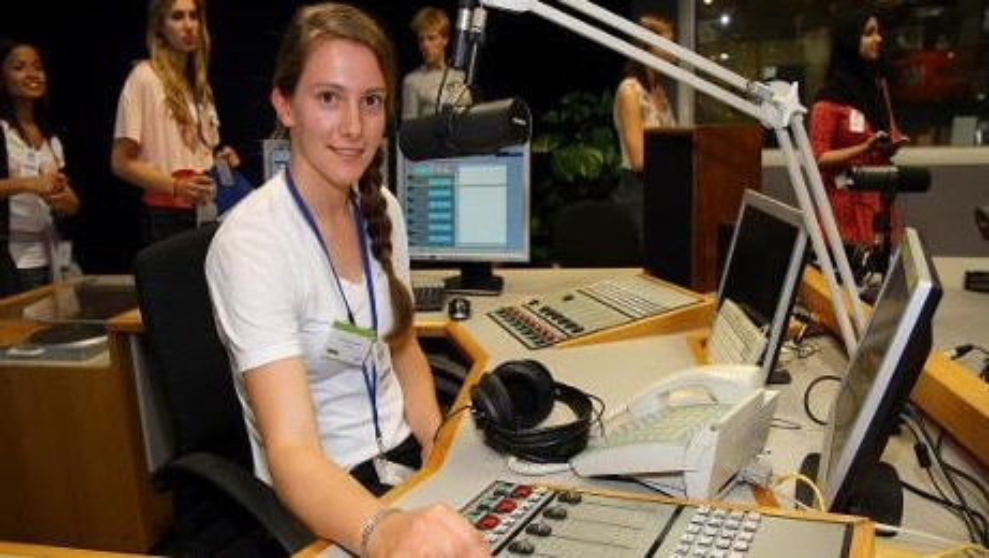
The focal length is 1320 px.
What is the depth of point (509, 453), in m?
1.690
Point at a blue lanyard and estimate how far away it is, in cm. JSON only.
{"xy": [335, 277], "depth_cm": 181.8}
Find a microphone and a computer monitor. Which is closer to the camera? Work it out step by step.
Microphone: pixel (466, 129), depth ≈ 179.7 cm
Computer monitor: pixel (878, 391), depth ≈ 136.3 cm
Comparison: 136.3 < 179.7
Closer to the camera: computer monitor
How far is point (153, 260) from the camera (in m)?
1.835
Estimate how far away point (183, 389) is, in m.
1.828
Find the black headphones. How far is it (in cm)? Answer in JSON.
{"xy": [528, 408], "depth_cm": 179.3}
